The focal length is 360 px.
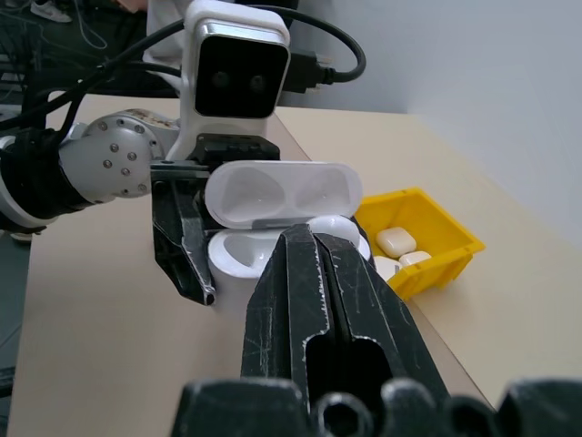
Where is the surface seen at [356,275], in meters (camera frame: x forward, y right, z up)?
(0.070, 0.014, -0.011)

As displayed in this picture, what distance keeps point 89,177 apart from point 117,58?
7.9 centimetres

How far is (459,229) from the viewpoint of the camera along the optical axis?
418mm

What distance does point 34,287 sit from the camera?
31.7 centimetres

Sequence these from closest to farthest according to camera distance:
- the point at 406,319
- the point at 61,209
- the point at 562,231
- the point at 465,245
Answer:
the point at 406,319 → the point at 61,209 → the point at 465,245 → the point at 562,231

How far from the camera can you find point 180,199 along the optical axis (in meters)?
0.14

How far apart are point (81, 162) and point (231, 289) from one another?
175 mm

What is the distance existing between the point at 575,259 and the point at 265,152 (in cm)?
65.9

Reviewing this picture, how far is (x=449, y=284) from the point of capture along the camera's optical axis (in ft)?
1.49

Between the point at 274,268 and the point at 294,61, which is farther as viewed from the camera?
the point at 294,61

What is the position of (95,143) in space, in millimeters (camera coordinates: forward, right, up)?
(227, -122, 48)

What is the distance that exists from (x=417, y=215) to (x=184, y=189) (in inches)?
14.41

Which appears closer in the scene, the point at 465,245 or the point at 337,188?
the point at 337,188

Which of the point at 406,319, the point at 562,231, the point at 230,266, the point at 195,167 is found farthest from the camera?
the point at 562,231

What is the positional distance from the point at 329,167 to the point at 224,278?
0.05m

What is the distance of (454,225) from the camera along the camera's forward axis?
0.42 metres

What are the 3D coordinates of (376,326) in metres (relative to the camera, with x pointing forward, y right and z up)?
(0.060, 0.015, -0.018)

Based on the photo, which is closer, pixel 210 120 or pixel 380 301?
pixel 380 301

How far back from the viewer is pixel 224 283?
112 millimetres

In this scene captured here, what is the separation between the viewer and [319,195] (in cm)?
13.1

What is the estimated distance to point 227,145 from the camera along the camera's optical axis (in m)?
0.18

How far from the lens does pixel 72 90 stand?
20.9cm

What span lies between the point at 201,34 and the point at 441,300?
1.314 ft
